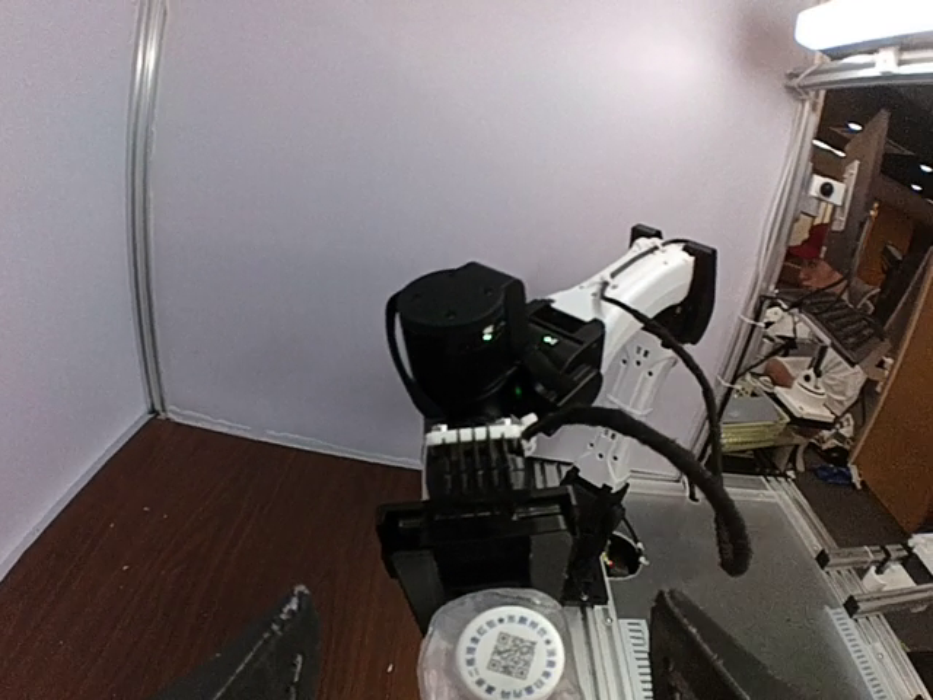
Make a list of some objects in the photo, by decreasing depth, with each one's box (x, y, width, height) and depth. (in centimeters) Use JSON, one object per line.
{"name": "black keyboard", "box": [795, 292, 90, 73], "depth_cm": 63.2}
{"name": "white camera", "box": [808, 175, 38, 32], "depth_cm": 59.0}

